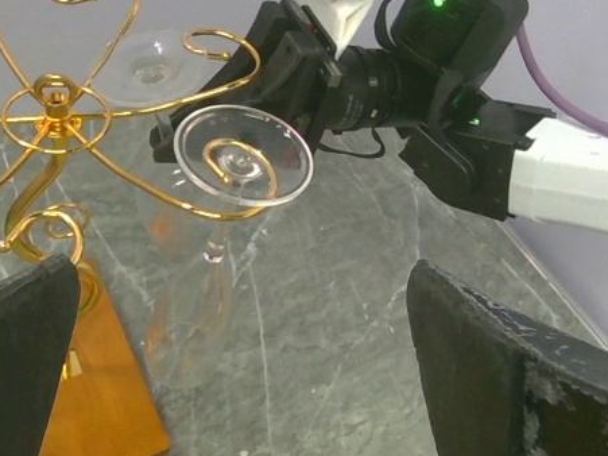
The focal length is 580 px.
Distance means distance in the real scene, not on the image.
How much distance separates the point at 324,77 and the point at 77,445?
1.200 ft

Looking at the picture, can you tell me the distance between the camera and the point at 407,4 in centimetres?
37.1

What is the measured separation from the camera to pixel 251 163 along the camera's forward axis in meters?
0.289

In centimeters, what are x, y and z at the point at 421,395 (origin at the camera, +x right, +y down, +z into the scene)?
(12.3, 17.8, 63.6)

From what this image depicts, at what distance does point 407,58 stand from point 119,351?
369 mm

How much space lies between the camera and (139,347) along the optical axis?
574 mm

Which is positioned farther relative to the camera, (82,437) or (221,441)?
(221,441)

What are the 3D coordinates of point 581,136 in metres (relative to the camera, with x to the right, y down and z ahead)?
(0.169, -0.056, 0.364)

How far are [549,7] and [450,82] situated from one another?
0.482 meters

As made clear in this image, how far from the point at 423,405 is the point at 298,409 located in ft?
0.456

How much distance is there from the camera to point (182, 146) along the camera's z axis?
29.1 cm

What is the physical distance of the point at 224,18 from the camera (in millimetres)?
754

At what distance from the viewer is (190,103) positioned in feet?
1.158

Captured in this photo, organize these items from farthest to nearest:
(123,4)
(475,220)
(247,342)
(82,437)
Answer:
(475,220) → (123,4) → (247,342) → (82,437)

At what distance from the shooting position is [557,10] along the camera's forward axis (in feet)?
2.468

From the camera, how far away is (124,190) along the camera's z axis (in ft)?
2.265

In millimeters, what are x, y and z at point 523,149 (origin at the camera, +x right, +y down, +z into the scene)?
(134, -49, 365)

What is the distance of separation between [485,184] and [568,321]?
465 millimetres

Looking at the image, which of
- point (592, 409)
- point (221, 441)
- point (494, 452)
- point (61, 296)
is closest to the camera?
point (592, 409)

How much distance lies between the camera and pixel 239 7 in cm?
75.3

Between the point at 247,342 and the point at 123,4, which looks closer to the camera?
the point at 247,342

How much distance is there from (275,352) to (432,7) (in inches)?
15.18

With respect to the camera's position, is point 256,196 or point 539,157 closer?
point 256,196
